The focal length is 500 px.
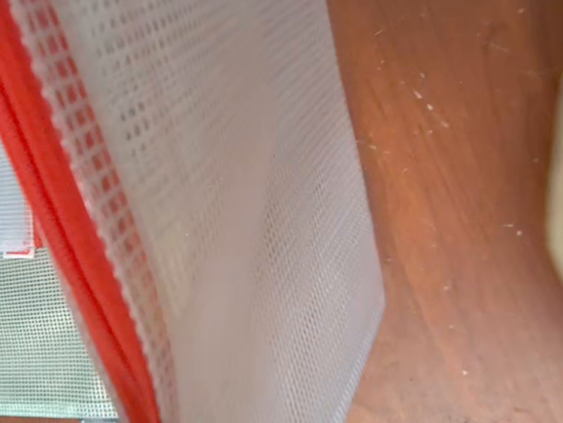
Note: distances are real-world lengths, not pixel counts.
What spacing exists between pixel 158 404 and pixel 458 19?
24.8 centimetres

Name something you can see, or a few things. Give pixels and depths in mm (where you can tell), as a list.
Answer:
- red-zippered document bag [185, 80]
- worktop [474, 290]: 288 mm

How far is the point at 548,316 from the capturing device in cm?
28.1

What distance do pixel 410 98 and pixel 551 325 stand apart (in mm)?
121

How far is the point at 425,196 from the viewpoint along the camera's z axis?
0.289 meters

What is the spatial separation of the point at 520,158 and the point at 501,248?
1.66 inches

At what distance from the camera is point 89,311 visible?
0.276ft

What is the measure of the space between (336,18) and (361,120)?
0.056 m

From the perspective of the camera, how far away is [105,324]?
3.37 inches

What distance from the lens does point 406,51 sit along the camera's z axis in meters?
0.284

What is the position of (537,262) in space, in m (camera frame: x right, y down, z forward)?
(0.119, 0.021, 0.280)

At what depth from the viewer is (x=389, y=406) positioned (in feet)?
0.999

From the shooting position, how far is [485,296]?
28.7 cm

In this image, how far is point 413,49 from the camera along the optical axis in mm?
283

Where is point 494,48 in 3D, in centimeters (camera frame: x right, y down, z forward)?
(10.2, -7.7, 27.4)
